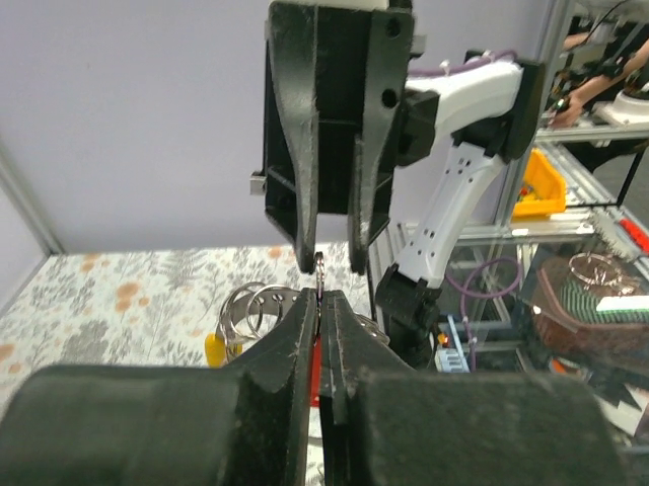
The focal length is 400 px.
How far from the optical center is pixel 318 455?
1.704 ft

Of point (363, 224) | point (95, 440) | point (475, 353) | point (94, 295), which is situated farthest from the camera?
point (94, 295)

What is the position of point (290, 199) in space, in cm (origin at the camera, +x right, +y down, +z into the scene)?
(-1.9, -2.5, 20.3)

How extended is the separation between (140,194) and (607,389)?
908 millimetres

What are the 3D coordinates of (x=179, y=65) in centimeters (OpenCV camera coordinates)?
(-25.3, -31.6, 67.3)

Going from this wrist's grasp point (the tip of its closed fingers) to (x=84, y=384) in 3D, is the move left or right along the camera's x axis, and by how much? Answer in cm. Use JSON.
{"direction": "left", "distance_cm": 1.6}

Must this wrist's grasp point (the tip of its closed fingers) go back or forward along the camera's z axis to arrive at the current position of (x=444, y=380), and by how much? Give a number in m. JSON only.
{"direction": "back", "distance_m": 0.116}

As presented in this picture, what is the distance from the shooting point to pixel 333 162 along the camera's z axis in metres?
0.208

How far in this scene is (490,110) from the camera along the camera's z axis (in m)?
0.440

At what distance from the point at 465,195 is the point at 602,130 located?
98.4 cm

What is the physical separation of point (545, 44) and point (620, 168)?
1352 mm

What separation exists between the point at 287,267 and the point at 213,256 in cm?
17.0

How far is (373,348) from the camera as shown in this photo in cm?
8.8

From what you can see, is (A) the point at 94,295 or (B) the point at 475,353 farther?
(A) the point at 94,295

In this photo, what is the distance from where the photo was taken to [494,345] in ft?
2.084

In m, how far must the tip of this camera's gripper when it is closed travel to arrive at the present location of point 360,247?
0.025

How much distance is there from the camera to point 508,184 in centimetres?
80.5

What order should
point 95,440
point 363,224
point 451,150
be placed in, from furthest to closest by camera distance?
point 451,150 > point 363,224 > point 95,440

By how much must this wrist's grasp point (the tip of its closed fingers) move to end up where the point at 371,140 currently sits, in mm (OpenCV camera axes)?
(23, -64, 17)

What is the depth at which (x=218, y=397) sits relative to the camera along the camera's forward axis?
3.2cm

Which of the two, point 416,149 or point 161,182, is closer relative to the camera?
point 416,149

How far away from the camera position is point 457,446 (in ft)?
0.097

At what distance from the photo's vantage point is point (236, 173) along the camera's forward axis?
0.807 meters

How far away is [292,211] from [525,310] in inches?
24.58

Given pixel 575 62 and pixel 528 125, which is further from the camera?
pixel 575 62

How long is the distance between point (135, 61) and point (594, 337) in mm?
897

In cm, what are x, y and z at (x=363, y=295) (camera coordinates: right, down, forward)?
(6.8, 8.7, 73.6)
